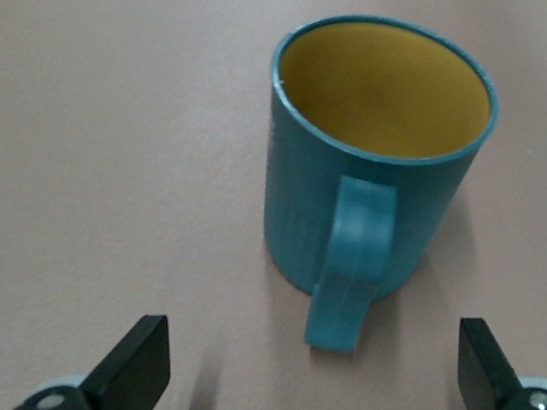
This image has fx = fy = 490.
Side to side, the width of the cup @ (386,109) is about 6.9 cm.
